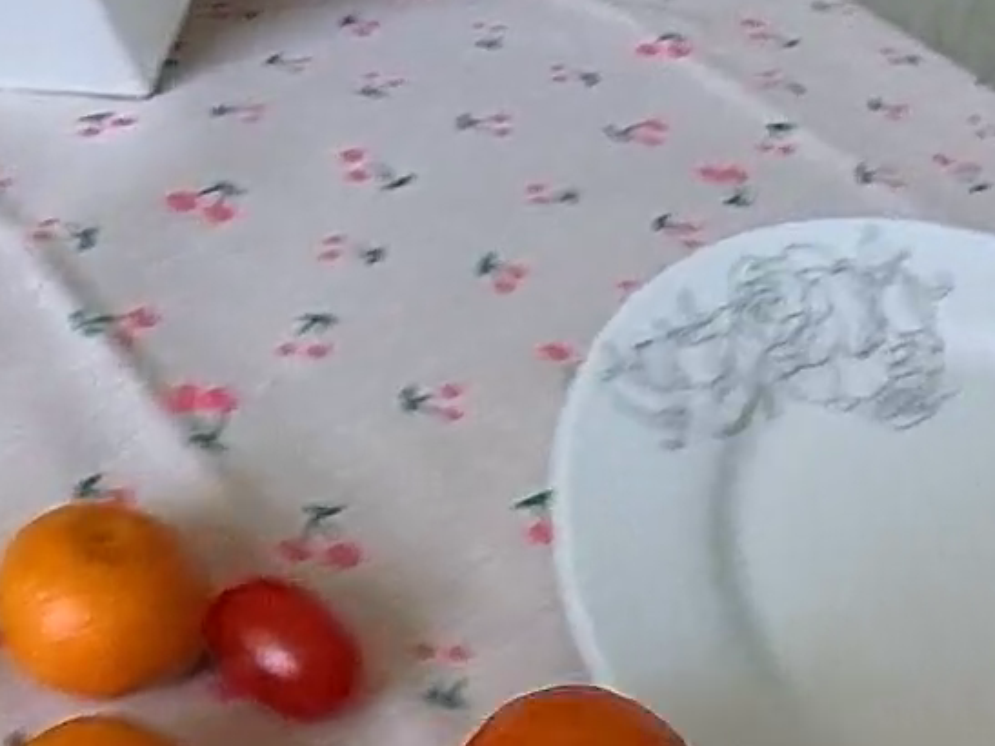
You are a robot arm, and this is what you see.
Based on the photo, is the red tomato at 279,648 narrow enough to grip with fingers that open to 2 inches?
yes
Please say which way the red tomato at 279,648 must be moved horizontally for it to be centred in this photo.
right
